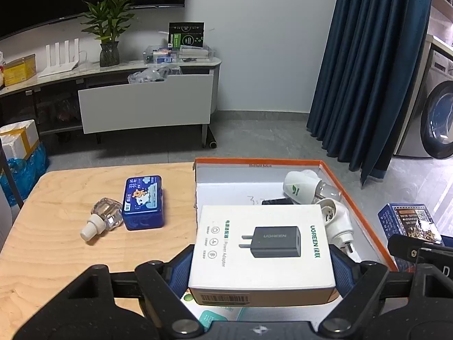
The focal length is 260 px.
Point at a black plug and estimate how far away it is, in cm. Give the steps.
Pixel: (269, 241)
Opposite edges: (251, 242), (300, 241)
Span in pixels = sqrt((300 - 251)**2 + (242 - 241)**2) = 49 px
Physical span ~ 2.5 cm
Distance = focal length * physical span / span in pixels = 260 * 2.5 / 49 = 13.3 cm
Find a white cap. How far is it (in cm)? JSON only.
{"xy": [96, 225], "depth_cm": 28.6}
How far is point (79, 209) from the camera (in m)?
0.33
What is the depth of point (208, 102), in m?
1.06
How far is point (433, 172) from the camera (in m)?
1.60
